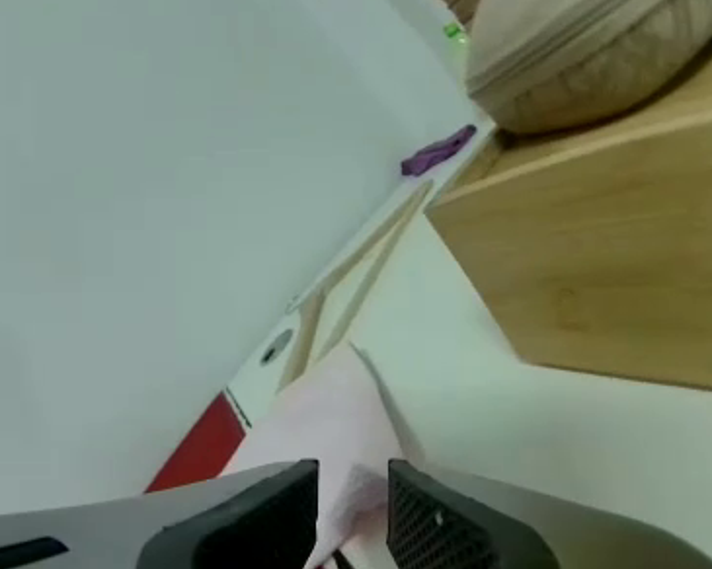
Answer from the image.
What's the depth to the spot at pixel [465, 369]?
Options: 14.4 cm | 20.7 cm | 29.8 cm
14.4 cm

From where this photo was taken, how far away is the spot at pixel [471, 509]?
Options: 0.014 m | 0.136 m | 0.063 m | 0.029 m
0.063 m

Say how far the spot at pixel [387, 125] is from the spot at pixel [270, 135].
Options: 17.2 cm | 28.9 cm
28.9 cm

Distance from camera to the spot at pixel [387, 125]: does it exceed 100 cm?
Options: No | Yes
No

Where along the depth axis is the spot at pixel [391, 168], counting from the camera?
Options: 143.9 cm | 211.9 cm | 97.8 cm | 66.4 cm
66.4 cm

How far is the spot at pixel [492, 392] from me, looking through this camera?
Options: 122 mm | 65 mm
122 mm

